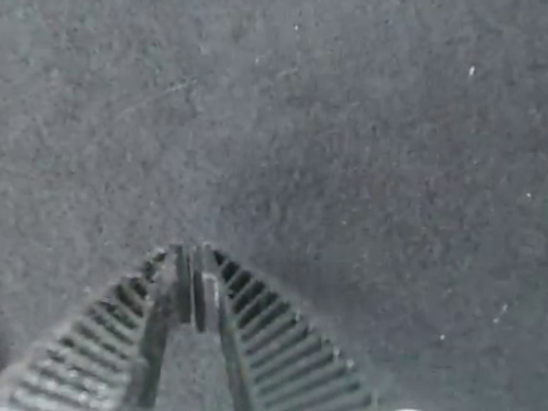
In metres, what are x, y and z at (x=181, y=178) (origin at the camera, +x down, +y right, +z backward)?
(-0.006, -0.022, -0.135)

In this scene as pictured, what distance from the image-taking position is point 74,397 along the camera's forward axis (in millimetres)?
84

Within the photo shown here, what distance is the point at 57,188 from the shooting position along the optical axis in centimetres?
13.8

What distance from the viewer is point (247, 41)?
13.1cm

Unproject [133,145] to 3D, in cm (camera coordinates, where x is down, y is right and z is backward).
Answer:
(-1.4, -3.4, -13.5)

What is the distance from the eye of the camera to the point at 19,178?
0.453 feet

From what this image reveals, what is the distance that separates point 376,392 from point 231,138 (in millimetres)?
68

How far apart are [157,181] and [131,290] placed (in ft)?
0.117

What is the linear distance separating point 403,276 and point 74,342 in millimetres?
75

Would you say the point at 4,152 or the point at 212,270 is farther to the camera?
the point at 4,152

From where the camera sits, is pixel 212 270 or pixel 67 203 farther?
pixel 67 203

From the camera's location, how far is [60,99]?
5.33 inches

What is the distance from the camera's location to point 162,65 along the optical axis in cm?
13.3

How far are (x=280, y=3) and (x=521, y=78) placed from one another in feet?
0.181

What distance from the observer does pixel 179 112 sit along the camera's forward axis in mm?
134

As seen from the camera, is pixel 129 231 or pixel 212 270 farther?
pixel 129 231

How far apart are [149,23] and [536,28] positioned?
0.086 metres

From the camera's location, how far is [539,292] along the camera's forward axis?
0.132 meters

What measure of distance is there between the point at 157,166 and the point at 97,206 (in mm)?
18

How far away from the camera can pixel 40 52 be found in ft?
0.442

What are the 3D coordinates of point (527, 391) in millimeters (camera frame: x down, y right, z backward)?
(42, 57, -135)
